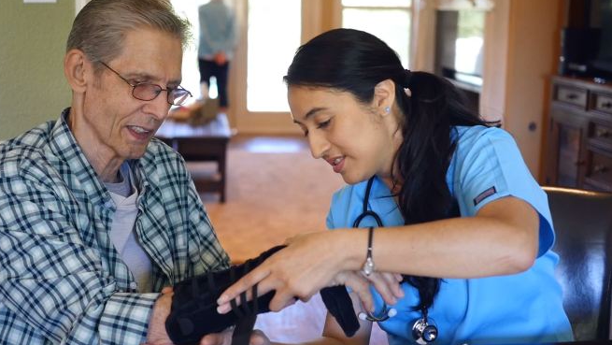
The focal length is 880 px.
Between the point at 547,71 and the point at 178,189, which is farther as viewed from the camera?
the point at 547,71

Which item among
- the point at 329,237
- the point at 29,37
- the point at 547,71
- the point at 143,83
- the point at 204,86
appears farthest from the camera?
the point at 204,86

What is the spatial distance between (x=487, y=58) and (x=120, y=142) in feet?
16.3

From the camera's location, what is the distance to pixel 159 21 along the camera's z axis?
1651mm

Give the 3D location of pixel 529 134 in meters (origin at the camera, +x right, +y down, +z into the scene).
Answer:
(1.49, -0.25, 5.89)

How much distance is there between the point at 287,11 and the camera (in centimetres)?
883

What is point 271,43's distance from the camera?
888 centimetres

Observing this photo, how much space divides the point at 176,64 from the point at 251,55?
726cm

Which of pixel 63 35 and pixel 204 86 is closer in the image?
pixel 63 35

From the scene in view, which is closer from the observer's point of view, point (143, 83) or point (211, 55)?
point (143, 83)

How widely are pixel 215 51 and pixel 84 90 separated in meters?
6.70

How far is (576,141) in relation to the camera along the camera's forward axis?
5001 mm

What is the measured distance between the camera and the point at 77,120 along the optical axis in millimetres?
1693

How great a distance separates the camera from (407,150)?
163 cm

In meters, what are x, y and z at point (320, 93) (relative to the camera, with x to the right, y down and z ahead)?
(0.03, -0.14, 1.53)

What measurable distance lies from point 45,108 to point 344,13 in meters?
5.97

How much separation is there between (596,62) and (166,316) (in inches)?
161

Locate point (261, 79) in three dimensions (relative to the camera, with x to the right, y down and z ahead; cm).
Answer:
(-45, -95, 897)

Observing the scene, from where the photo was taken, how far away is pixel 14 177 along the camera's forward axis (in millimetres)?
1535

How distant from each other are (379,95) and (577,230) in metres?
0.54

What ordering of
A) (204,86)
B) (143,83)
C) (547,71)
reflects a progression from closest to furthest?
(143,83)
(547,71)
(204,86)

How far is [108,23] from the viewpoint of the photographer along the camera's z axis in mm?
1612

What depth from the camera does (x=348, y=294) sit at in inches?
58.2
